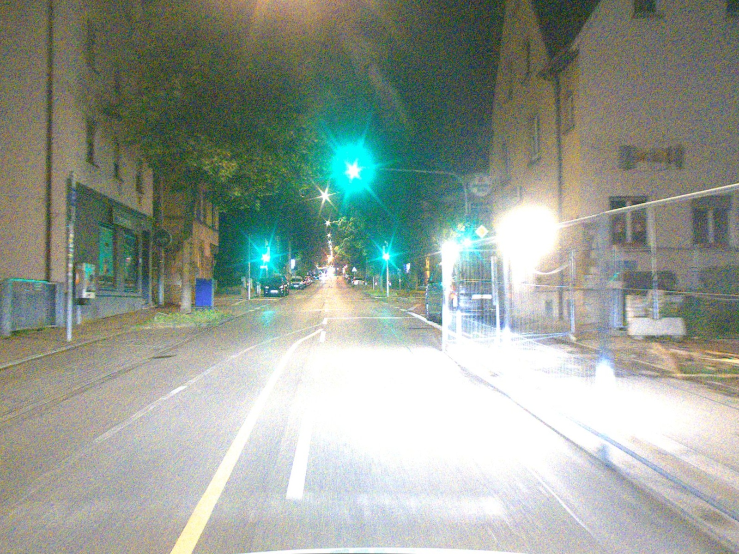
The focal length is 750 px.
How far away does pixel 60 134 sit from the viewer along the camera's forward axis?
22095mm

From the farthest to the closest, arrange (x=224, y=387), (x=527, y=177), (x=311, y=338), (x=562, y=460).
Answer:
(x=527, y=177) → (x=311, y=338) → (x=224, y=387) → (x=562, y=460)

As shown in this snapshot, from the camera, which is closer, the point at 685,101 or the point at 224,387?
the point at 224,387

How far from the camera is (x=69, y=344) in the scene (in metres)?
17.0

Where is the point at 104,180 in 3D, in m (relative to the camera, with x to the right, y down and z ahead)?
(-9.18, -3.18, 25.60)

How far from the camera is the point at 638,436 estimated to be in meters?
7.13

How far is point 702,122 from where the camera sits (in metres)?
21.3

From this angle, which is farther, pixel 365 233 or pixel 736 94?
pixel 365 233

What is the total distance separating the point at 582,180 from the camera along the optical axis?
2117 centimetres

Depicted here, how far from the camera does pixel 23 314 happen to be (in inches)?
747

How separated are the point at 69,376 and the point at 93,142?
14.4 metres

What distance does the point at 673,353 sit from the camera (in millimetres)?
12702

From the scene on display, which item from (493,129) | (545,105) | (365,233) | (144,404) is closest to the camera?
(144,404)

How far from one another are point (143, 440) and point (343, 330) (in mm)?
13644

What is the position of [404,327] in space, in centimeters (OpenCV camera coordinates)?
(103, 142, 2216)

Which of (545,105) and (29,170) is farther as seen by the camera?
(545,105)

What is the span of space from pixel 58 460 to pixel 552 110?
20.5m

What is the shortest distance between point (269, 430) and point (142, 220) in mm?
25243

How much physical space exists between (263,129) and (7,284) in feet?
40.6

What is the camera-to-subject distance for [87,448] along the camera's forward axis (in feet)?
22.5

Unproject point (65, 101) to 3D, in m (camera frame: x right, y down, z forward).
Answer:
(-9.12, -5.03, 22.15)

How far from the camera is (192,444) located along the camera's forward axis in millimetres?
6846

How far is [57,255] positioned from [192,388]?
13.4m
